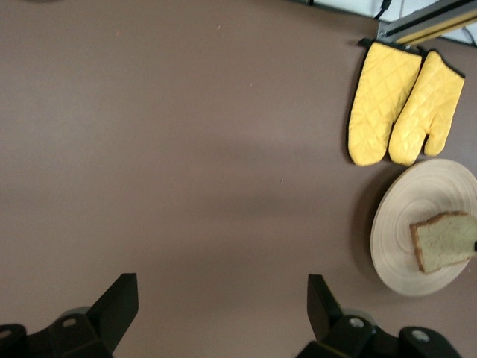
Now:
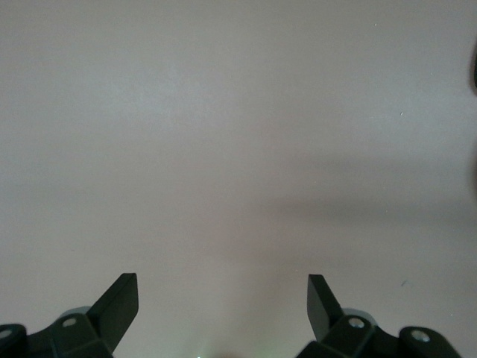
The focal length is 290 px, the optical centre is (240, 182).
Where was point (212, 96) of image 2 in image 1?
[43, 163]
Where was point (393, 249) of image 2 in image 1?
[281, 323]
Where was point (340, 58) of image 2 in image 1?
[214, 120]
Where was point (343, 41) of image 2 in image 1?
[217, 101]
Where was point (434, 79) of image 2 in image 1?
[311, 146]
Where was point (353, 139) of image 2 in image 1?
[233, 210]
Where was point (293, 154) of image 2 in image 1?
[162, 233]
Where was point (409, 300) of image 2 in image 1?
out of view
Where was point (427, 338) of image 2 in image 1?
on the gripper
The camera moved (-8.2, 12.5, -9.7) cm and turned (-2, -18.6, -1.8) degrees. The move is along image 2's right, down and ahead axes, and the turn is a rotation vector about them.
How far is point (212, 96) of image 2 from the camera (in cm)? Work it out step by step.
In image 1: (43, 163)
Lens distortion: small
Corrected for the turn = (43, 163) rotated by (2, 18.6, 1.8) degrees = (159, 152)
Parallax in y = 152 - 96 = 56 px
Pixels from centre = 152 - 182 = -30 px
Depth = (focal length * move down - pixels from centre * move ahead) / parallax = (290 * 12.5 - (-30) * (-9.7)) / 56 = (3625 - 291) / 56 = 3334 / 56 = 59.5 cm
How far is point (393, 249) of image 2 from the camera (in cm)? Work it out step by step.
In image 1: (281, 323)
Lens distortion: small
Corrected for the turn = (281, 323) rotated by (2, 18.6, 1.8) degrees = (379, 327)
Parallax in y = 327 - 249 = 78 px
Pixels from centre = 327 - 182 = 145 px
Depth = (focal length * move down - pixels from centre * move ahead) / parallax = (290 * 12.5 - 145 * (-9.7)) / 78 = (3625 - (-1406.5)) / 78 = 5031.5 / 78 = 64.5 cm
